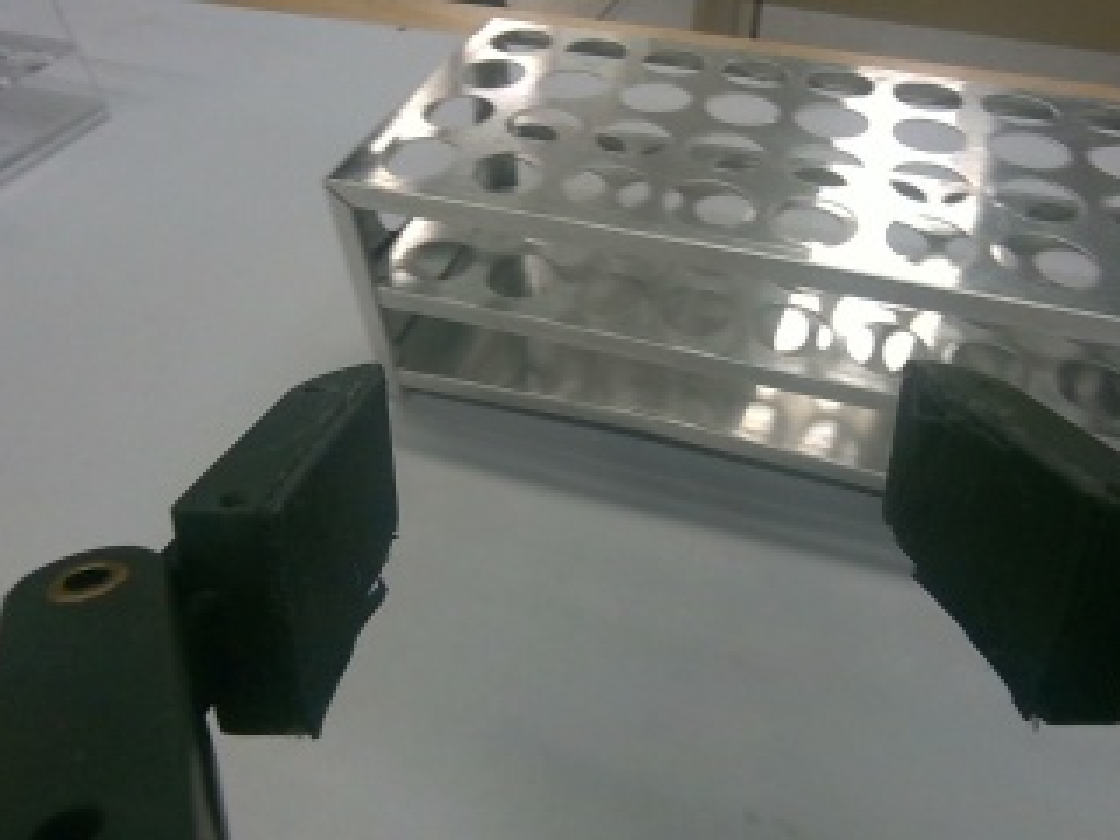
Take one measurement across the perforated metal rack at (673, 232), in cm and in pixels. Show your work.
Real span ≈ 11.4 cm
Edge pixels: (812, 470), (865, 68)
Span in pixels = √((865 - 812)² + (470 - 68)²) = 405 px
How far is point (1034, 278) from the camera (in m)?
0.150
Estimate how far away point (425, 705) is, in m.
0.166
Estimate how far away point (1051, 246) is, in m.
0.157
